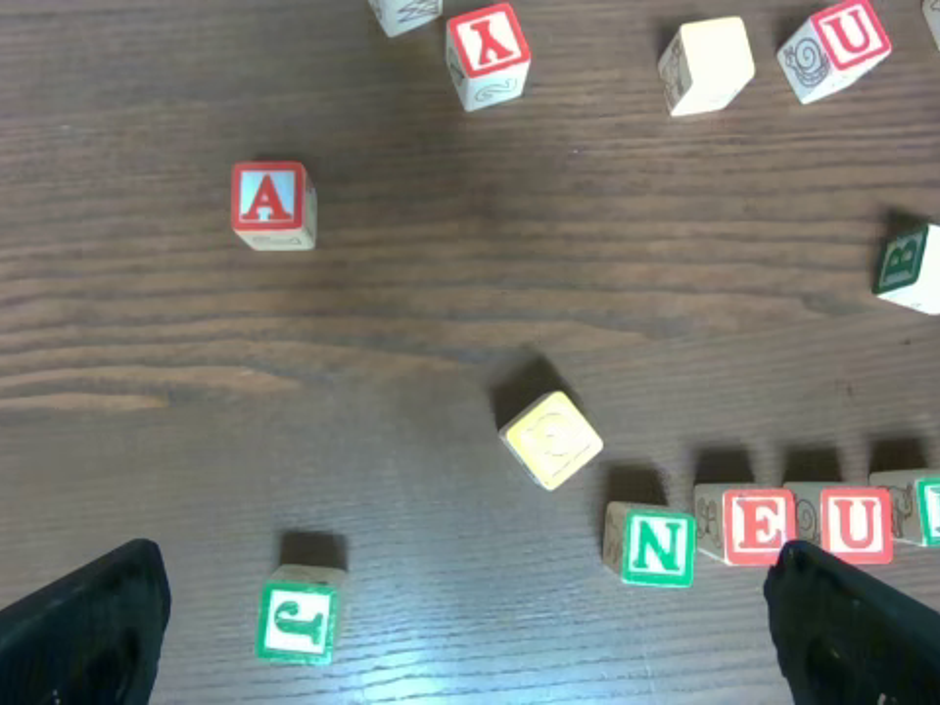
- Please give distance of the green cube seen at (647,541) from the yellow cube seen at (551,439).
a. 6 centimetres b. 3 centimetres
- a
